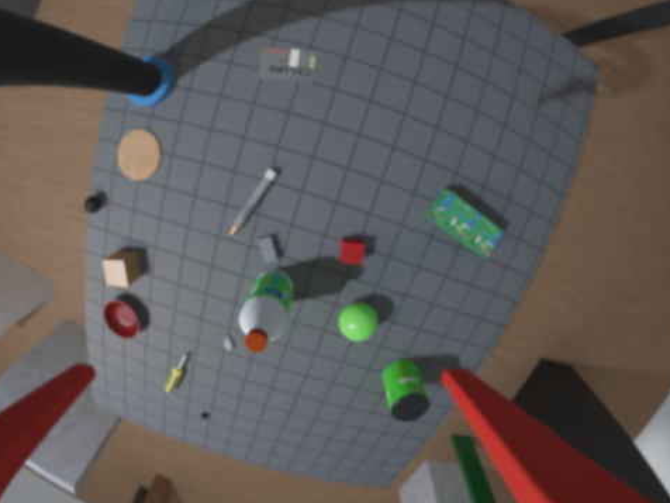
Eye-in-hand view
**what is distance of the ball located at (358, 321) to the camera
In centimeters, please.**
53.5 cm.

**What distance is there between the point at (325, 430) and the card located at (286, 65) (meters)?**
0.750 m.

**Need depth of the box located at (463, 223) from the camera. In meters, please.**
0.513 m.

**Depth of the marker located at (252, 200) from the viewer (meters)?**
0.515 m.

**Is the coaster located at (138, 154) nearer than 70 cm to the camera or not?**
Yes.

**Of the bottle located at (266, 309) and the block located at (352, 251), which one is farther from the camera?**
The block.

